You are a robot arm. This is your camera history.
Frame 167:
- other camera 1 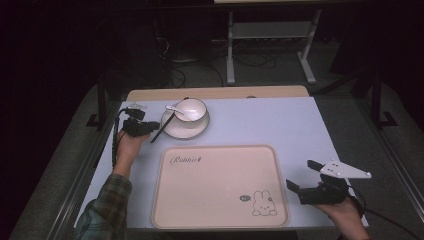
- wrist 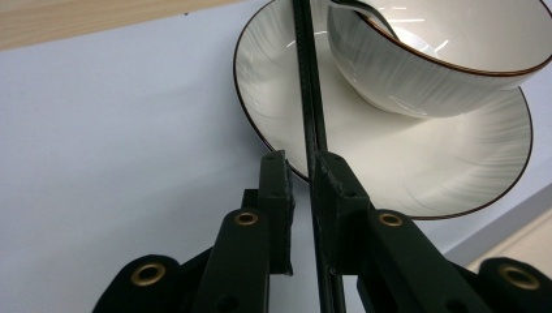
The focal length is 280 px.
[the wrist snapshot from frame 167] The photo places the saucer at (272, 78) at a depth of 19 cm.
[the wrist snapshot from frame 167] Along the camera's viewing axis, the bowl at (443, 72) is 12 cm out.
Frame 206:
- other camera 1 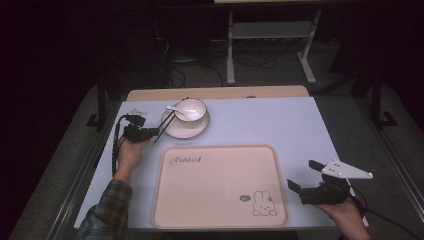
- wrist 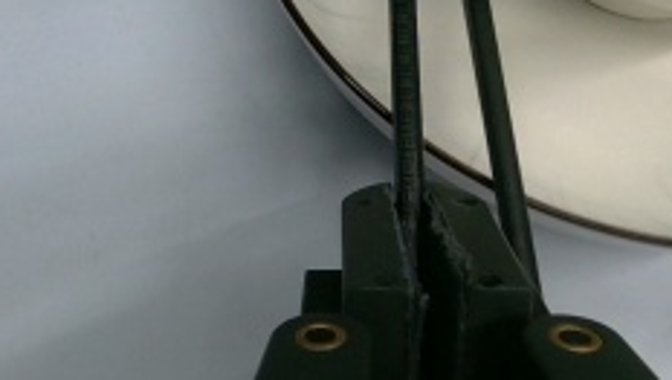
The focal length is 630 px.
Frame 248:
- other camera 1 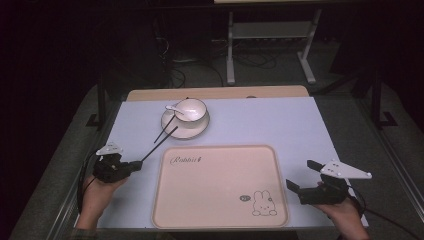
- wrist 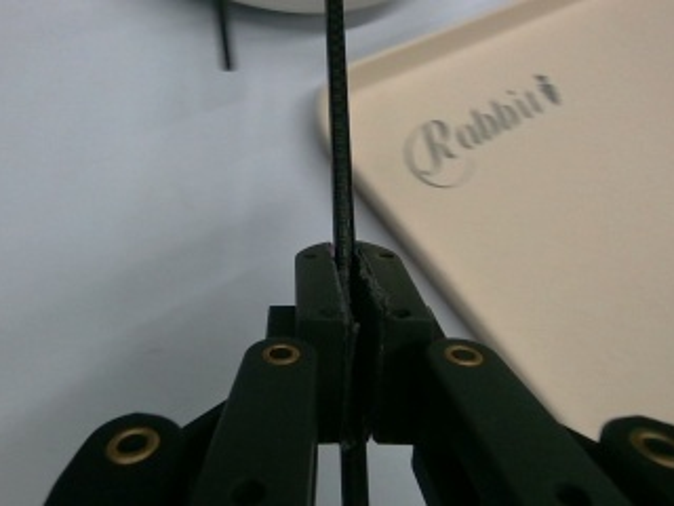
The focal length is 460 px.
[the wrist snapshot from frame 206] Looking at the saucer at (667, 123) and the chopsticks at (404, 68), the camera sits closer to the chopsticks.
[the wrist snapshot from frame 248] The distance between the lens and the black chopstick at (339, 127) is 11 cm.
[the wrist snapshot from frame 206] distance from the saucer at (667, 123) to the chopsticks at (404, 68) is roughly 9 cm
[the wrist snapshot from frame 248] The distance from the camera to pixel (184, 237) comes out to 17 cm.
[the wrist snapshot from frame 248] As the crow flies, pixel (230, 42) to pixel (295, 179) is 8 cm.
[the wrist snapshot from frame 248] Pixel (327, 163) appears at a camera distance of 19 cm.
